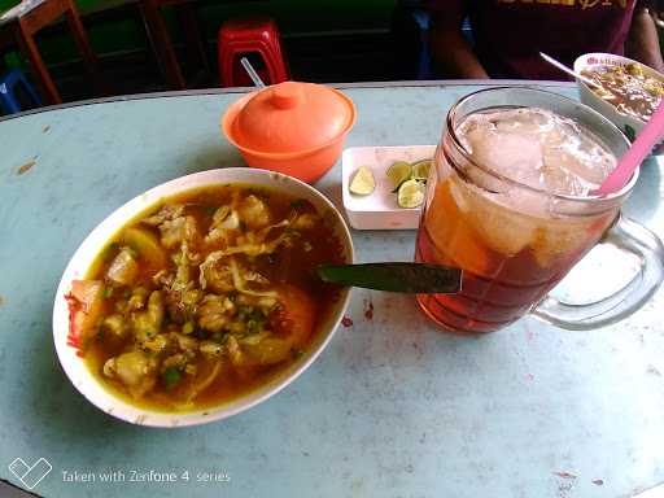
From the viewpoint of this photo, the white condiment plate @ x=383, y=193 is 38.1 cm away.
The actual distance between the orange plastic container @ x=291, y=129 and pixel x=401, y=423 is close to 20.8 cm.
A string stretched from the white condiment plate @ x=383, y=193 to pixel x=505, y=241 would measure 12.9 cm.
